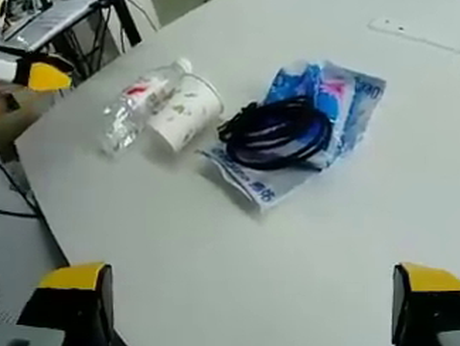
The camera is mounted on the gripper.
1. If you measured the white paper cup with a tape, what would you get along its longest side? (in centimeters) Answer in a sentence.
The object referred to as the white paper cup is roughly 8.3 cm long.
